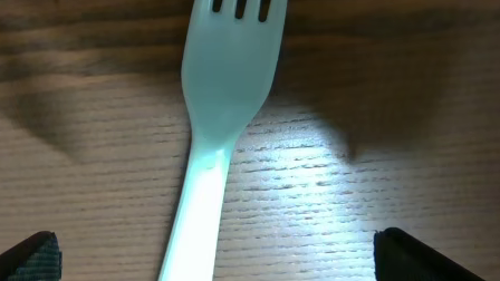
Lining the jaws up with the fork located at (232, 45) requires a translation of 0.1 inches to the right and 1.8 inches up.
Ignoring sideways offset, the fork located at (232, 45) is ahead of the fingertips along the approach axis by 1.2 inches.
